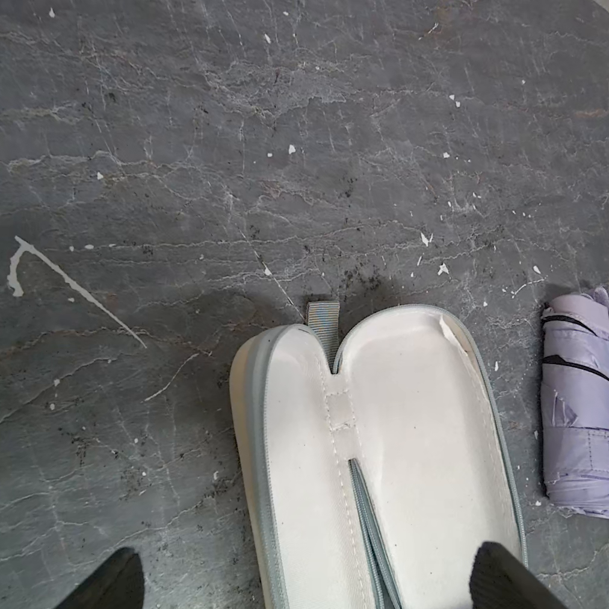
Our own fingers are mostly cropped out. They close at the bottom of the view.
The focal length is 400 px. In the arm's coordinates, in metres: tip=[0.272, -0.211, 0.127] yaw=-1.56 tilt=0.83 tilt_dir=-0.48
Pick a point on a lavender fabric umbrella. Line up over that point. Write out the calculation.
Lavender fabric umbrella: pixel (584, 392)
Going straight down, the gripper lands at: (198, 510)
Offset right in the picture ~ 0.270 m
Offset up in the picture ~ 0.065 m
Picture right, in the arm's axes = (cos(yaw), sin(yaw)) = (cos(-1.56), sin(-1.56)) = (0.011, -1.000)
Picture up, in the arm's axes = (-sin(yaw), cos(yaw)) = (1.000, 0.011)
Move = offset right * picture right + offset up * picture up = 0.270 * (0.011, -1.000) + 0.065 * (1.000, 0.011) = (0.068, -0.269) m
New position = tip + move = (0.272, -0.211) + (0.068, -0.269) = (0.340, -0.480) m
Distance to move = sqrt(0.068**2 + (-0.269)**2) = 0.277 m
Already lined up (within 0.02 m)? 0.277 >= 0.02, so no
